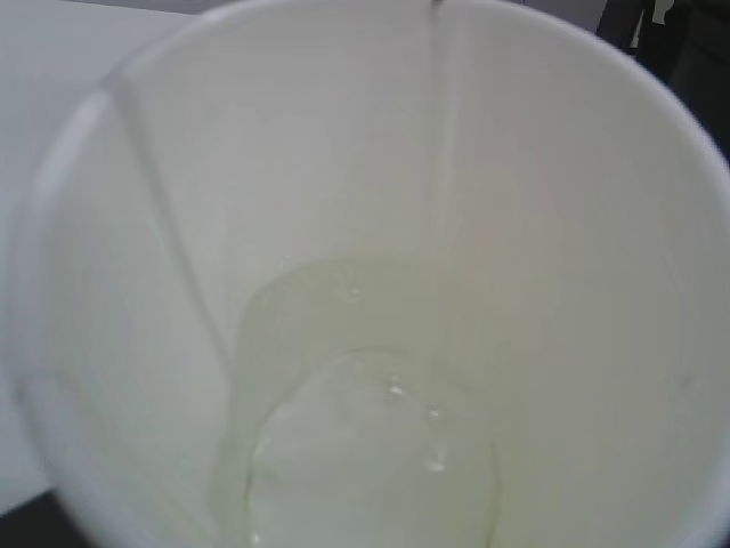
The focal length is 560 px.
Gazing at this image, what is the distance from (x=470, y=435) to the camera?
0.204 m

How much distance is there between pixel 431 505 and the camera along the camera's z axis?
0.194m

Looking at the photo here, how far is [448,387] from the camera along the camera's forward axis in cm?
21.3

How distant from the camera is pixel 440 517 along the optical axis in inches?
7.57

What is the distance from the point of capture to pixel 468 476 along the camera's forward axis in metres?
0.199

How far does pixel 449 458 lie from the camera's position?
201 millimetres

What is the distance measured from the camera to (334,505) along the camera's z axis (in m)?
0.190

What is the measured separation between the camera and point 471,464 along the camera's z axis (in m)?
0.201

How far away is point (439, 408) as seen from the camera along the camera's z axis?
210 millimetres
